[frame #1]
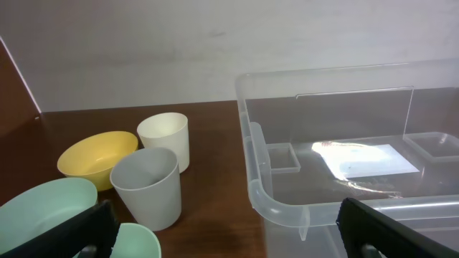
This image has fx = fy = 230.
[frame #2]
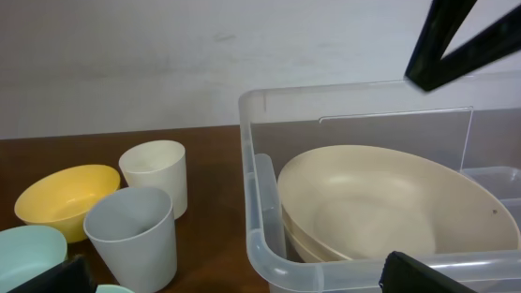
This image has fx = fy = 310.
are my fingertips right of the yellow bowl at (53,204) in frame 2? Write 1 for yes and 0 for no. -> 1
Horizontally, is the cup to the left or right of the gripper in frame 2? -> left
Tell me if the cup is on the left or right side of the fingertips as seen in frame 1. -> left
